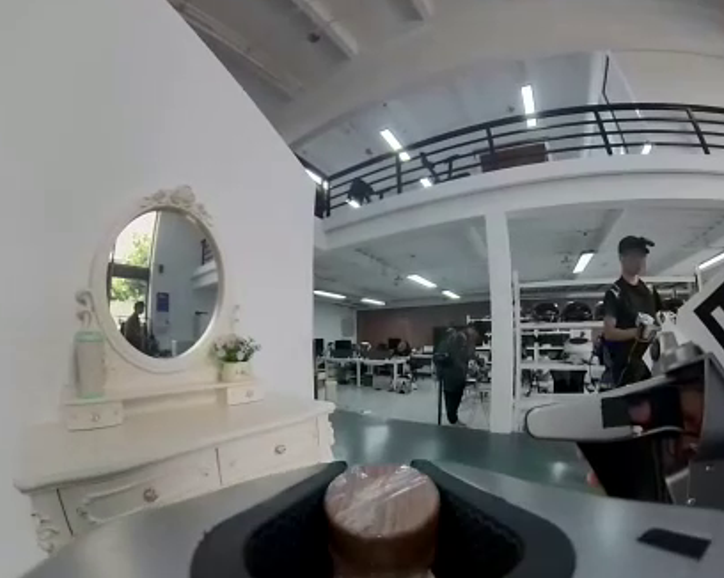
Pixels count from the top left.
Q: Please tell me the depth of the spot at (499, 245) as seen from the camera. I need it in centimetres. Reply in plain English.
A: The distance from the camera to the spot at (499, 245) is 265.4 centimetres.
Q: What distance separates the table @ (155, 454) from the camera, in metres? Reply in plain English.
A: The camera sees the table @ (155, 454) at a depth of 0.456 metres.
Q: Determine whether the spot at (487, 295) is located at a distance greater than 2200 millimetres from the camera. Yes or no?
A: yes
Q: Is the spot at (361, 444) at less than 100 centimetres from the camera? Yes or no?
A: no
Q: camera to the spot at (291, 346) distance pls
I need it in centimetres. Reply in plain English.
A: The spot at (291, 346) has a depth from the camera of 137.9 centimetres.
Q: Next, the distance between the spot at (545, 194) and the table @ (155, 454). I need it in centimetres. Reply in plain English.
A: The straight-line distance between the spot at (545, 194) and the table @ (155, 454) is 346.5 centimetres.
